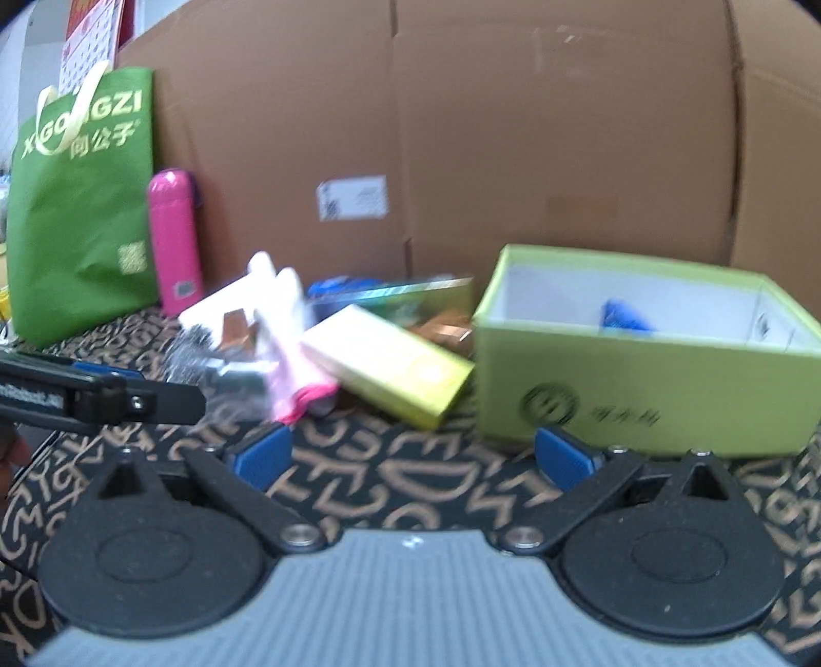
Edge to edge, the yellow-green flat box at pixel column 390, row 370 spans 6.4 centimeters.
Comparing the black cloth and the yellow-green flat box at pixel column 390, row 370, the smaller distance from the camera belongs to the black cloth.
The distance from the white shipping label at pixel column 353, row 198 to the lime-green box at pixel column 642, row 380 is 31.6 centimeters.
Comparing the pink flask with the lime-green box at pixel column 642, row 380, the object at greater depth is the pink flask.
